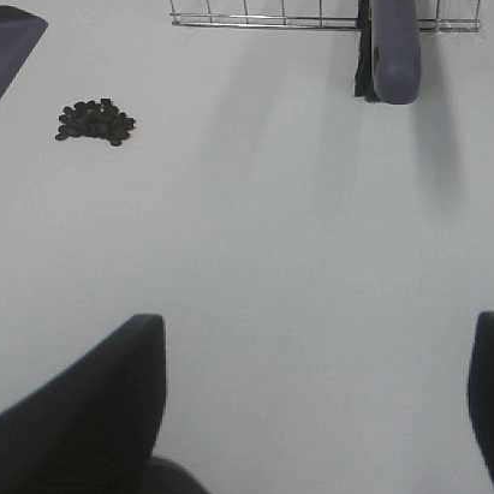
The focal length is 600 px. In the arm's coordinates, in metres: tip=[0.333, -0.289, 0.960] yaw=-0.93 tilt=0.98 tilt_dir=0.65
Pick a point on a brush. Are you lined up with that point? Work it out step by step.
Brush: at (393, 21)
Spot straight below the gripper: below the image
Gap right in the image ≈ 0.047 m
Gap up in the image ≈ 0.241 m
Image right, in the arm's axes = (cos(yaw), sin(yaw)) = (cos(-0.93), sin(-0.93)) = (0.598, -0.802)
Image up, in the arm's axes = (-sin(yaw), cos(yaw)) = (0.802, 0.598)
Move = gap right × image right + gap up × image up = 0.047 × (0.598, -0.802) + 0.241 × (0.802, 0.598) = (0.221, 0.106) m
Target = tip + move = (0.333, -0.289) + (0.221, 0.106) = (0.554, -0.183) m
Distance to move = √(0.221² + 0.106²) = 0.245 m
Lined up (within 0.02 m)? 0.245 ≥ 0.02, so no
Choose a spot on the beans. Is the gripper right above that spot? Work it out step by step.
Beans: at (96, 121)
Spot straight below the gripper: below the image
Gap right in the image ≈ -0.181 m
Gap up in the image ≈ 0.305 m
Image right, in the arm's axes = (cos(yaw), sin(yaw)) = (cos(-0.93), sin(-0.93)) = (0.598, -0.802)
Image up, in the arm's axes = (-sin(yaw), cos(yaw)) = (0.802, 0.598)
Move = gap right × image right + gap up × image up = -0.181 × (0.598, -0.802) + 0.305 × (0.802, 0.598) = (0.136, 0.328) m
Target = tip + move = (0.333, -0.289) + (0.136, 0.328) = (0.469, 0.039) m
Distance to move = √(0.136² + 0.328²) = 0.355 m
Lined up (within 0.02 m)? 0.355 ≥ 0.02, so no
